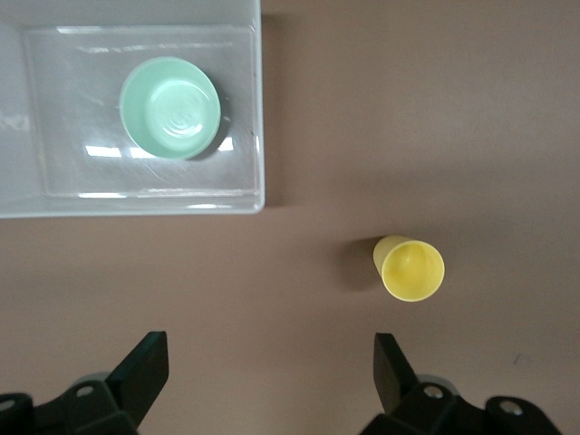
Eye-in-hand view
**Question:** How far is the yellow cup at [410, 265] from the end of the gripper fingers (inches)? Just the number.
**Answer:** 14.3

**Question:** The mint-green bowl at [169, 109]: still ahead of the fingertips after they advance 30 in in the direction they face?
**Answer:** no

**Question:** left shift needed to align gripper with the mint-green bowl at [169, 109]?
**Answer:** yes

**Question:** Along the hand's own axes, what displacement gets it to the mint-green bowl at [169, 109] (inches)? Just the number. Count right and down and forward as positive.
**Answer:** (-6.0, -7.2, 12.5)

